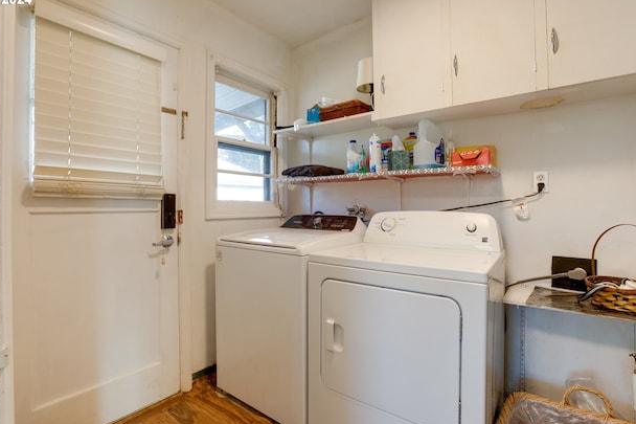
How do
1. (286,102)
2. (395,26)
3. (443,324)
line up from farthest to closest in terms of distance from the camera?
(286,102) > (395,26) > (443,324)

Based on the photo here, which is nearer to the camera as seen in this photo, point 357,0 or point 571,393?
point 571,393

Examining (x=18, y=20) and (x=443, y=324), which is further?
(x=18, y=20)

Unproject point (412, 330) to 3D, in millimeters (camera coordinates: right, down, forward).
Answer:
(374, 467, 1222)

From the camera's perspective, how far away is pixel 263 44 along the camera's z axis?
2.49m

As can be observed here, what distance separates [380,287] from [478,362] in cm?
43

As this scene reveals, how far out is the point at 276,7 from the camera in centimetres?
220

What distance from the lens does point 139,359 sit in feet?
5.81

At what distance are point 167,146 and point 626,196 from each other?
2430mm

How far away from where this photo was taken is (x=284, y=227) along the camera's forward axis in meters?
2.35

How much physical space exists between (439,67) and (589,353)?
1632mm

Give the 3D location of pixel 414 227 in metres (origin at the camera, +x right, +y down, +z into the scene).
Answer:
(0.56, 0.09, 1.79)

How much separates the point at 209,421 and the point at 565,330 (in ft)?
6.41

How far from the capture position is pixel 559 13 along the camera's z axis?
131 cm

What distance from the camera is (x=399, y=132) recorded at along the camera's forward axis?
2.12 meters

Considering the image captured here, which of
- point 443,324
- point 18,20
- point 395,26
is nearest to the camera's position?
point 443,324

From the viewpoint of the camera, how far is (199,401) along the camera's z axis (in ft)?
6.11

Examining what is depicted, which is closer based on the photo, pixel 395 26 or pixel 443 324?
pixel 443 324

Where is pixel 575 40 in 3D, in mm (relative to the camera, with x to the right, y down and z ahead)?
(1059, -704, 1276)

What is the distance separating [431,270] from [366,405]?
668 mm

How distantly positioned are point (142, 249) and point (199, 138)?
31.2 inches

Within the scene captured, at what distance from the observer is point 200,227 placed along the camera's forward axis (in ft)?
6.86

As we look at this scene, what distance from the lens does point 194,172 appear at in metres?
2.05
